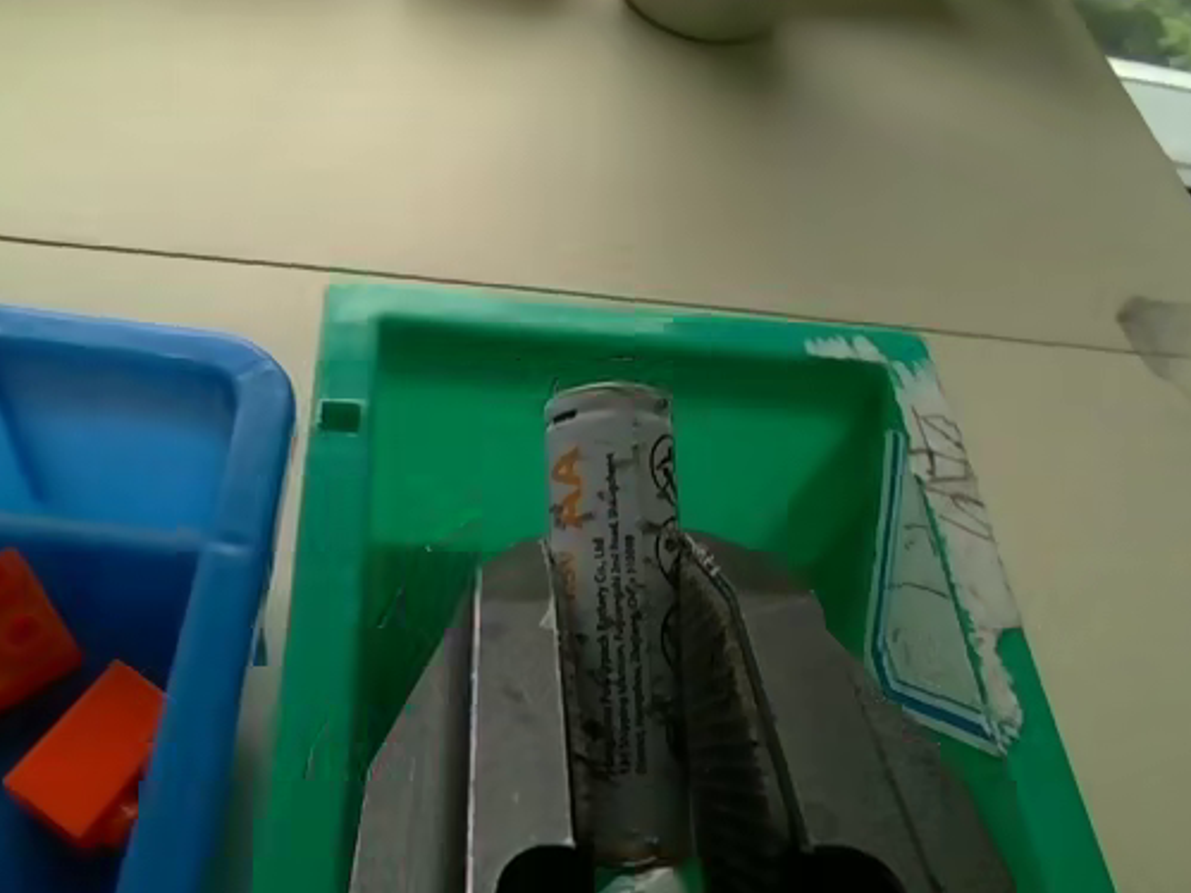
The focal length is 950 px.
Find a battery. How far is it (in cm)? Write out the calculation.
Position in the image: (612, 483)
Edge pixels: (609, 383), (625, 865)
Size in the image = sqrt((625 - 609)^2 + (865 - 383)^2) = 482 px
True size: about 4.5 cm
Depth = focal length * true size / size in the image = 950 * 4.5 / 482 = 8.9 cm
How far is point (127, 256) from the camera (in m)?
0.28
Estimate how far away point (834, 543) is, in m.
0.21
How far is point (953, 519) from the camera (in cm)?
17.9
